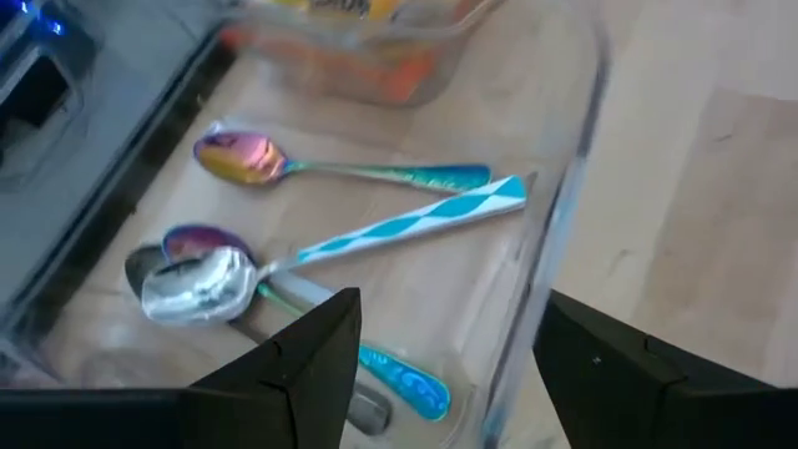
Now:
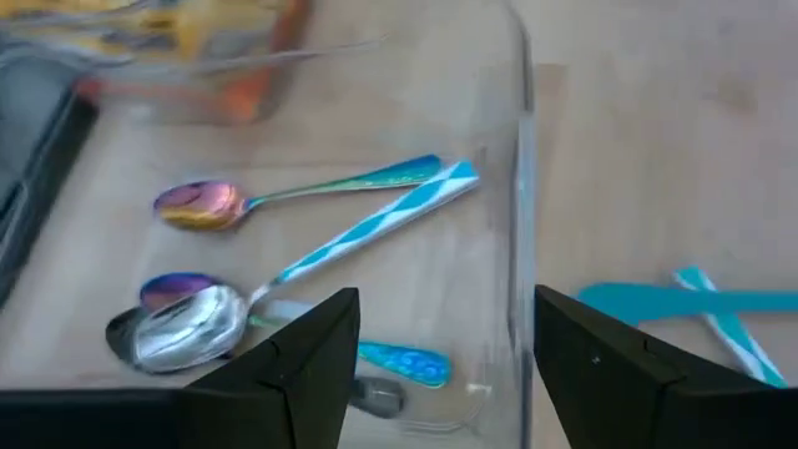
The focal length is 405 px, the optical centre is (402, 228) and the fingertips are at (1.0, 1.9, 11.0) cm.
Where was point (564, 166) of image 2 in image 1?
out of view
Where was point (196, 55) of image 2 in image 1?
[384, 21]
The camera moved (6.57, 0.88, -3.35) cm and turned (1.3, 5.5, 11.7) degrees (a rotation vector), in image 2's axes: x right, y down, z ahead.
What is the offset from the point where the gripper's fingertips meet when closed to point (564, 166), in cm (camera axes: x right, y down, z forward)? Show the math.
Match in image 1: out of view, so can't triangulate
Depth ≈ 21.9 cm
Right of the camera = (x − centre x) × depth ÷ focal length = (564 − 402) × 21.9 ÷ 405 = 8.8 cm
Down from the camera = (y − centre y) × depth ÷ focal length = (166 − 228) × 21.9 ÷ 405 = -3.4 cm
From the fingertips = (right, down, depth) − fingertips = (8.8, -3.4, 21.9) − (1.0, 1.9, 11.0) = (7.8, -5.3, 10.9) cm
Between the fingers? no
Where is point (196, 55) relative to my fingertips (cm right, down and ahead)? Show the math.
Match in image 1: (384, 21)
Lens distortion: small
Without the rotation = (384, 21) rotated by (-1.3, -5.5, -11.7) degrees = (304, 42)
Shift in x = 304 − 196 = 108 px
Pixels from centre = 304 − 402 = -98 px
Depth = (focal length × move right − pixels from centre × move ahead) ÷ shift = (405 × 6.57 − (-98) × (-3.35)) ÷ 108 = (2660.85 − 328.3) ÷ 108 = 2332.55 ÷ 108 = 21.6 cm
Right of the camera = (x − centre x) × depth ÷ focal length = (196 − 402) × 21.6 ÷ 405 = -11.0 cm
Down from the camera = (y − centre y) × depth ÷ focal length = (55 − 228) × 21.6 ÷ 405 = -9.2 cm
From the fingertips = (right, down, depth) − fingertips = (-11.0, -9.2, 21.6) − (1.0, 1.9, 11.0) = (-12.0, -11.1, 10.6) cm
Between the fingers? no
